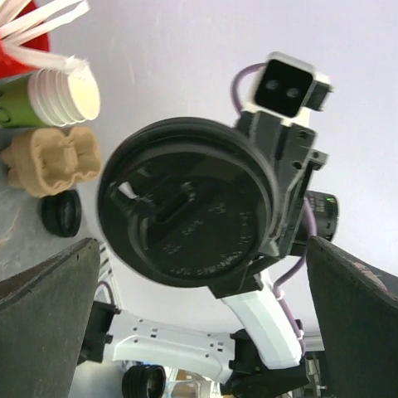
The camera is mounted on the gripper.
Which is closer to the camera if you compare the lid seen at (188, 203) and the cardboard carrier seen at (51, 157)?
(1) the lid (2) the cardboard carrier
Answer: 1
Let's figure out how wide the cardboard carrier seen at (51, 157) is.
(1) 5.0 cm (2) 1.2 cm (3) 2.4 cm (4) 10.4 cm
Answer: 4
